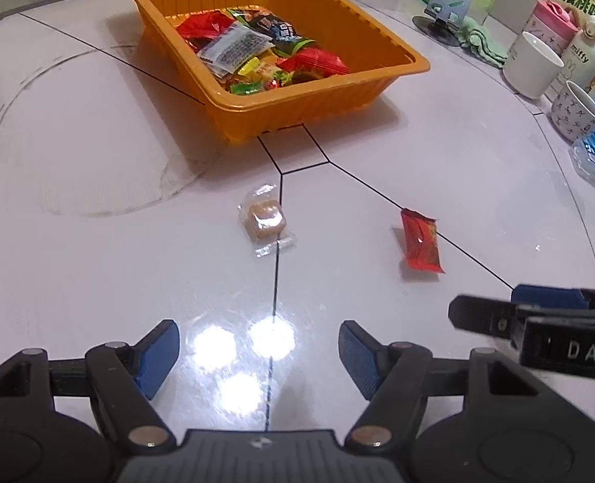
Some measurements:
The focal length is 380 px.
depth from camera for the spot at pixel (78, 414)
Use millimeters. ~165 mm
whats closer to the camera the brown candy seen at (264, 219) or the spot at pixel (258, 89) the brown candy seen at (264, 219)
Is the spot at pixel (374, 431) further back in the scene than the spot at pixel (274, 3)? no
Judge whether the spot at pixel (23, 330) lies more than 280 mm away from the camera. no
